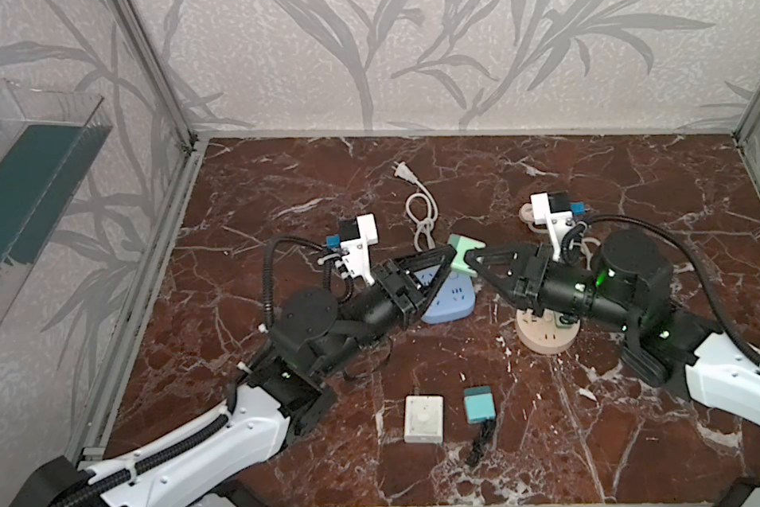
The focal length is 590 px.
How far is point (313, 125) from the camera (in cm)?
127.6
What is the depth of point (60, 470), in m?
0.44
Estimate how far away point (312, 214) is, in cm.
111.4
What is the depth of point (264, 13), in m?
1.06
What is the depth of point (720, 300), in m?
1.00
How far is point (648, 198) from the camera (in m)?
1.15
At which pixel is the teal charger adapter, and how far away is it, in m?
(479, 401), 0.866 m
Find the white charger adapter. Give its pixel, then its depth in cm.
(423, 418), 84.0 cm
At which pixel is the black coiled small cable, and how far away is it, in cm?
(488, 427), 84.2 cm
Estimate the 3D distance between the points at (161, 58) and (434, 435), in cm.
84.1
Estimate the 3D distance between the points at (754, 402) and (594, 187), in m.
0.66
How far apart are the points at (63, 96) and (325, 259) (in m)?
0.52
